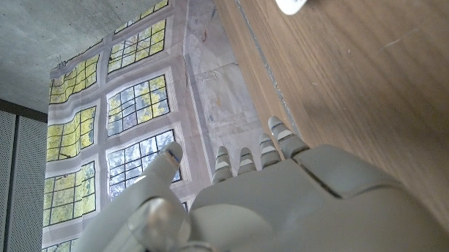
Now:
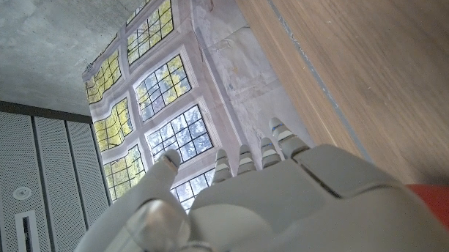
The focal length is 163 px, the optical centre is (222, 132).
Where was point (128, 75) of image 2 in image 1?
[104, 83]
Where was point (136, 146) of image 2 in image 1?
[92, 162]
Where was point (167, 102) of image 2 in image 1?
[140, 121]
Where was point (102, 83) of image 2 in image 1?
[71, 85]
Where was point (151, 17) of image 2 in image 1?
[142, 33]
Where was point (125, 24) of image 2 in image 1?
[113, 32]
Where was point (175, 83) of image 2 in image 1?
[153, 102]
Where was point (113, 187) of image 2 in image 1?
[50, 208]
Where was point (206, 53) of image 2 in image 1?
[191, 79]
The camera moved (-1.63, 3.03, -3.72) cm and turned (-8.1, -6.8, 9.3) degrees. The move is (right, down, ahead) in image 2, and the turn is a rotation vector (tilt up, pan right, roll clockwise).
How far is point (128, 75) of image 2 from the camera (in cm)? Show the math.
Same point in image 1: (104, 83)
Lens distortion: small
Corrected for the turn = (104, 83) rotated by (8.1, 6.8, -9.3) degrees = (119, 80)
Disparity in x = 119 − 128 = -9 px, too small to triangulate
Depth ≈ 78.8 cm
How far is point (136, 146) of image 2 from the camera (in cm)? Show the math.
Same point in image 1: (92, 162)
Lens distortion: small
Corrected for the turn = (92, 162) rotated by (8.1, 6.8, -9.3) degrees = (127, 154)
Disparity in x = 127 − 136 = -9 px, too small to triangulate
Depth ≈ 72.3 cm
